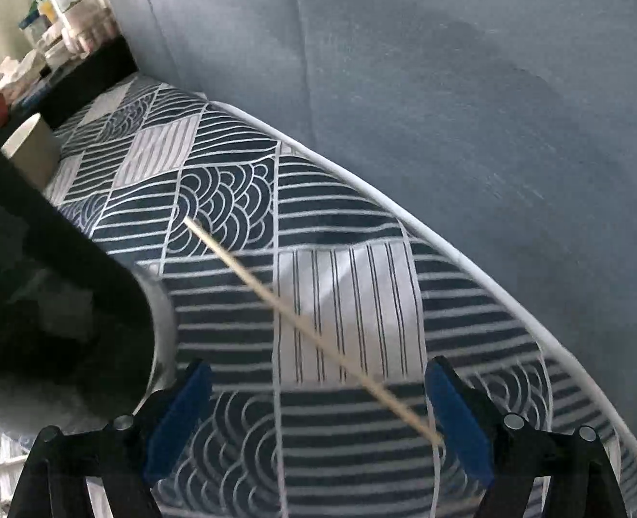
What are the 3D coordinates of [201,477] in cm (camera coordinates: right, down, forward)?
(-5.9, 10.8, 11.1)

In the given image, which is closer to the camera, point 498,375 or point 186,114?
point 498,375

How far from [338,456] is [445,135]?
0.146 metres

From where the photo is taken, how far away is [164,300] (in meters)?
0.150

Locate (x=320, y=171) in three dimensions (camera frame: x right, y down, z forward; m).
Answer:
(0.001, -0.057, 0.188)

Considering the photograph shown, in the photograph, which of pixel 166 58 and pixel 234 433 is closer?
pixel 234 433

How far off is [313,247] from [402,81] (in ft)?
0.321

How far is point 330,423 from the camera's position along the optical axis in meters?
0.123

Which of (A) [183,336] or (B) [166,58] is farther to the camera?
(B) [166,58]

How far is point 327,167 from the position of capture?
0.617 feet

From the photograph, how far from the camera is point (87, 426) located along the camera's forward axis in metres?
0.083

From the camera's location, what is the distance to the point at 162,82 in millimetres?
283

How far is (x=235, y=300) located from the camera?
0.153 metres

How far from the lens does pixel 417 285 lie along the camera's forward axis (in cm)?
15.0

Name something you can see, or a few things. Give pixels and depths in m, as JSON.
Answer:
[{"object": "thin wooden stick", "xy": [307, 331], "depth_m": 0.144}, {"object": "grey sofa", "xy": [461, 80], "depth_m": 0.079}]

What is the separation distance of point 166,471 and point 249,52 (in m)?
0.208

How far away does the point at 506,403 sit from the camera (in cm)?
11.7

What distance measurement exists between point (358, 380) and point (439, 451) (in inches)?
2.15
